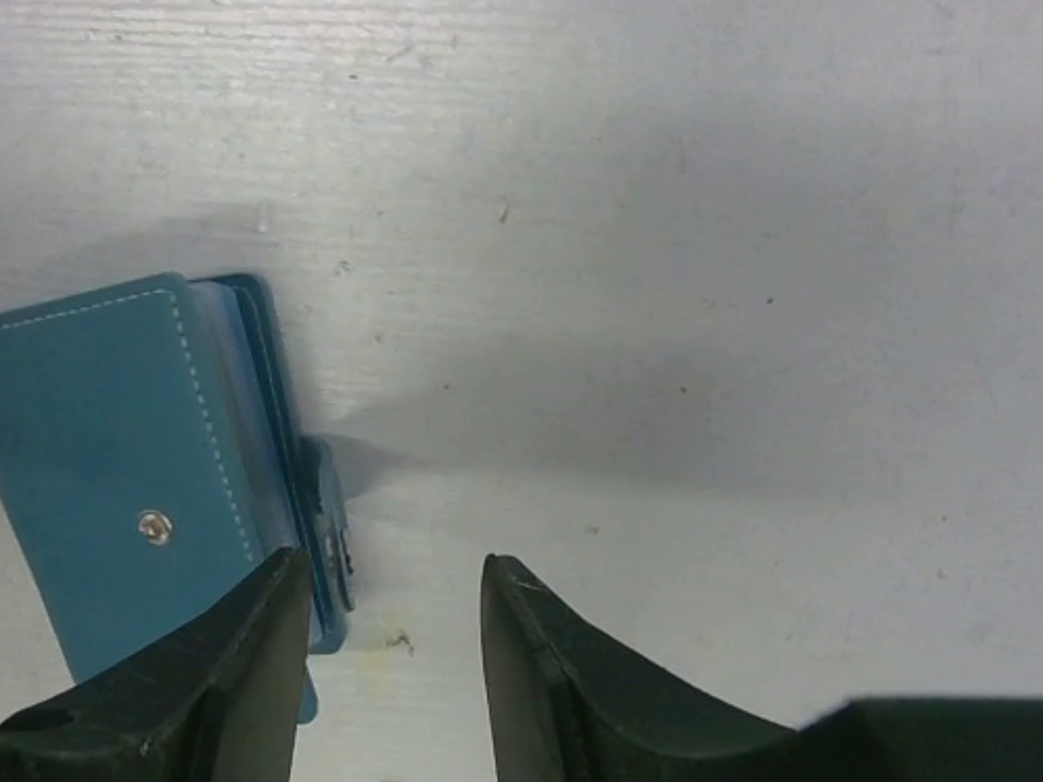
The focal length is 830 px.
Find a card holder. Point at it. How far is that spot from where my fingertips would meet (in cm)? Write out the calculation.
Where the fingertips would meet: at (393, 567), depth ≈ 14.9 cm
Card holder: at (128, 408), depth ≈ 16.7 cm
Ahead = object depth − fingertip depth = 16.7 − 14.9 = 1.8 cm
Right of the fingertips ≈ -5.4 cm
Down from the fingertips ≈ -3.0 cm
Total distance = √(ahead² + right² + down²) = √(1.8² + (-5.4)² + (-3.0)²) = 6.4 cm
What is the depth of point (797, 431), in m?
0.19
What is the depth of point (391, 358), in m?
0.20
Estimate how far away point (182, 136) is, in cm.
18.1
